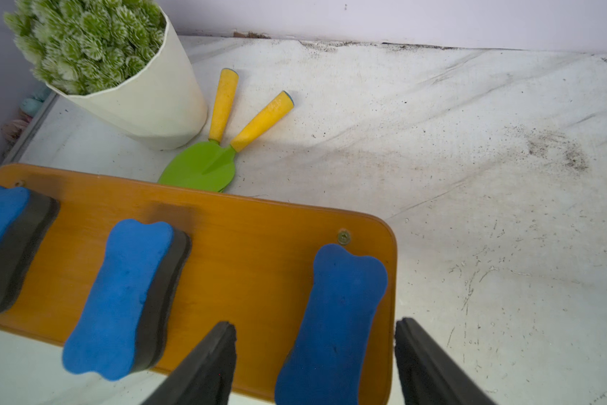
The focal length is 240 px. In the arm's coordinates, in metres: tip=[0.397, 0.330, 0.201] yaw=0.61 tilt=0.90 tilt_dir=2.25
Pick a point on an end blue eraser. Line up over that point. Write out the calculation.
End blue eraser: at (340, 301)
Spot straight below the gripper: (318, 330)
Offset right in the image ~ 0.010 m
Offset up in the image ~ 0.011 m
Image right, in the arm's axes = (cos(yaw), sin(yaw)) = (cos(0.61), sin(0.61)) = (0.820, 0.573)
Image up, in the arm's axes = (-sin(yaw), cos(yaw)) = (-0.573, 0.820)
Move = offset right * image right + offset up * image up = 0.010 * (0.820, 0.573) + 0.011 * (-0.573, 0.820) = (0.002, 0.015) m
Target = tip + move = (0.397, 0.330) + (0.002, 0.015) = (0.399, 0.345) m
Length of the move = sqrt(0.002**2 + 0.015**2) = 0.015 m
Lined up already (within 0.02 m)? 0.015 < 0.02, so yes
